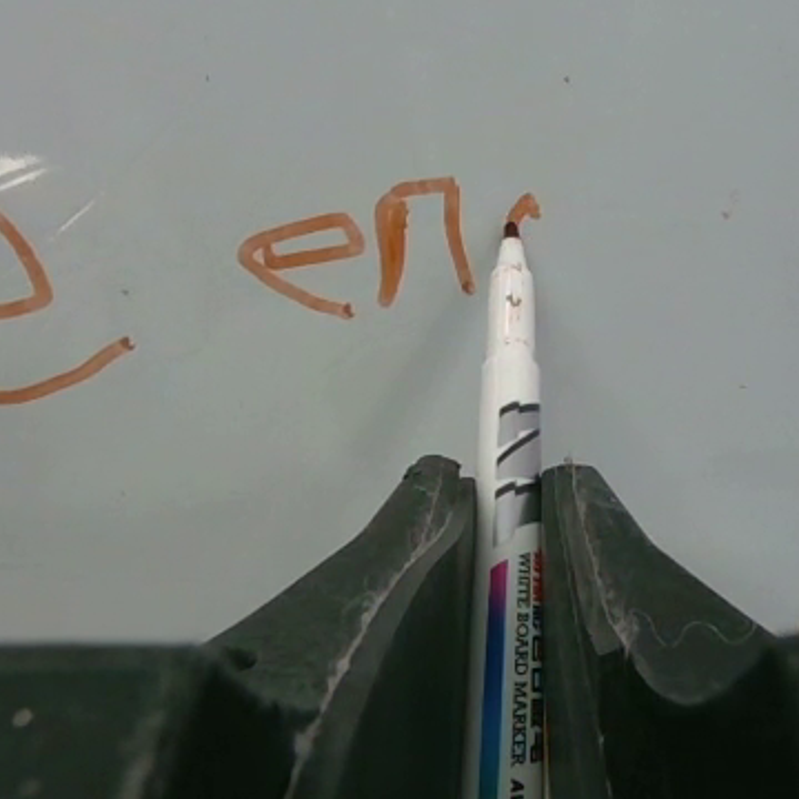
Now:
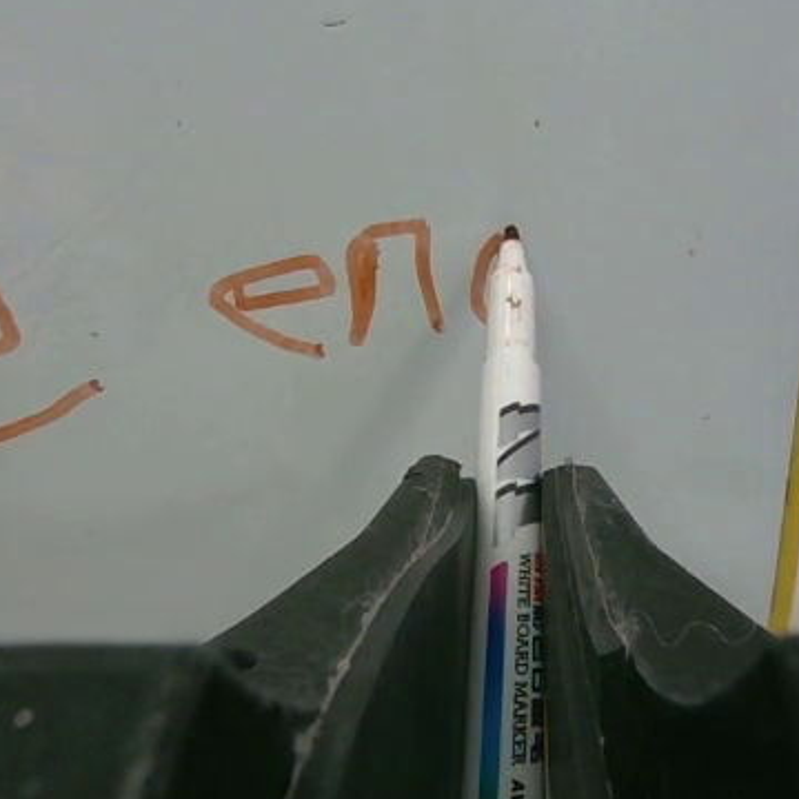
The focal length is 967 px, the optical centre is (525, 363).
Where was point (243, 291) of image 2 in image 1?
[271, 250]
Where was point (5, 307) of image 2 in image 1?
[38, 263]
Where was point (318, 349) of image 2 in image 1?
[347, 310]
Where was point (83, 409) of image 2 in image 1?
[114, 368]
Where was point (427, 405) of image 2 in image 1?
[450, 373]
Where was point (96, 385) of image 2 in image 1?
[127, 343]
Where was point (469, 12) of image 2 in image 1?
out of view
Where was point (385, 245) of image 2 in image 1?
[413, 204]
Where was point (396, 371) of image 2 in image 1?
[425, 334]
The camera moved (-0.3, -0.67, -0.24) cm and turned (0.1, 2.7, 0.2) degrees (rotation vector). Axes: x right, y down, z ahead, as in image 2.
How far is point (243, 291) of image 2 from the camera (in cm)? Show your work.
Same point in image 1: (271, 250)
Lens distortion: small
Without the rotation = (271, 250) rotated by (-0.1, -2.7, -0.2) degrees = (221, 251)
Parallax in y = 251 - 291 = -40 px
Pixels from centre = 251 - 363 = -112 px
Depth = (focal length * move down - pixels from centre * move ahead) / parallax = (967 * (-0.67) - (-112) * (-0.24)) / (-40) = (-647.89 - 26.88) / (-40) = -674.77 / (-40) = 16.9 cm
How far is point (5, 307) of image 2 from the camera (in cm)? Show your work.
Same point in image 1: (38, 263)
Lens distortion: small
Without the rotation = (38, 263) rotated by (-0.1, -2.7, -0.2) degrees = (-21, 264)
Parallax in y = 264 - 307 = -43 px
Pixels from centre = 264 - 363 = -99 px
Depth = (focal length * move down - pixels from centre * move ahead) / parallax = (967 * (-0.67) - (-99) * (-0.24)) / (-43) = (-647.89 - 23.76) / (-43) = -671.65 / (-43) = 15.6 cm
